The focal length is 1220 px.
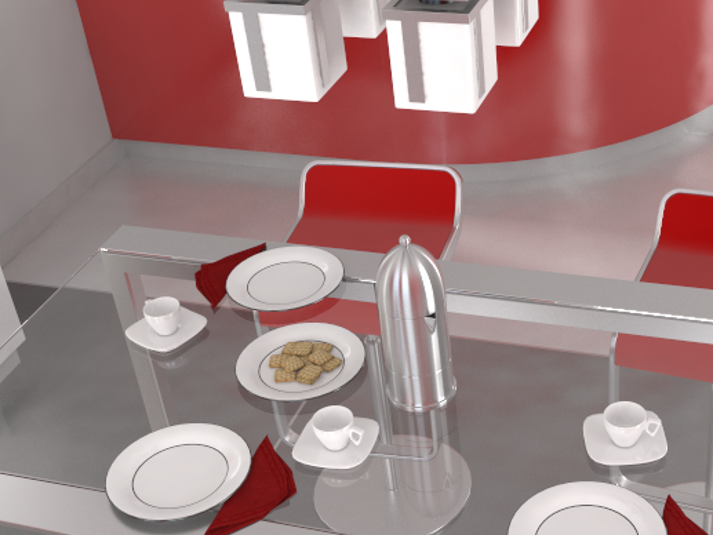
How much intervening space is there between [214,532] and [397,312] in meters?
0.41

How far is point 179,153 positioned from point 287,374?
10.2ft

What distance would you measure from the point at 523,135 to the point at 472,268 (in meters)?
2.29

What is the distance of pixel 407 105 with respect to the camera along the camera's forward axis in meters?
1.47

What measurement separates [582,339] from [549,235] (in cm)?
223

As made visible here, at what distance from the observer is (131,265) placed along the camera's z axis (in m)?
2.37

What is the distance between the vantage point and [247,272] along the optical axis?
2.29m

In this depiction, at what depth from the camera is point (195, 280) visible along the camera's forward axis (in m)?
2.30

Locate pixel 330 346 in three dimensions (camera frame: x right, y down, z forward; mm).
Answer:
(-43, 133, 2059)

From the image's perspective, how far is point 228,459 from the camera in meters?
1.85

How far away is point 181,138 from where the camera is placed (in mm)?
4901

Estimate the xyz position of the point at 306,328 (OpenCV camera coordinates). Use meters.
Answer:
(-0.08, 0.11, 2.10)

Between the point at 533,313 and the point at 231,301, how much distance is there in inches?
21.5

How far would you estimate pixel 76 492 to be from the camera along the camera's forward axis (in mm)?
1836

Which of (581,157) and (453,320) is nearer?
(453,320)

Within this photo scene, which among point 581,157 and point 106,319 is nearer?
point 106,319

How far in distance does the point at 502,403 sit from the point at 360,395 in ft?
0.75

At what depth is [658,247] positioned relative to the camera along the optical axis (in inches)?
106

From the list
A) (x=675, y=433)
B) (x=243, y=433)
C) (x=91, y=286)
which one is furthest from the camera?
(x=91, y=286)

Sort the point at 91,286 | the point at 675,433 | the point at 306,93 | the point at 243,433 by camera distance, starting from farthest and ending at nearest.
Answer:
the point at 91,286
the point at 243,433
the point at 675,433
the point at 306,93

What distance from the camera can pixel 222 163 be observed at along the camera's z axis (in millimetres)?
4944

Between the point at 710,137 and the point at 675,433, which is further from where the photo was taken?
the point at 710,137

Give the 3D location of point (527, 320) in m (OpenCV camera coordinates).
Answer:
(0.29, 0.09, 2.07)
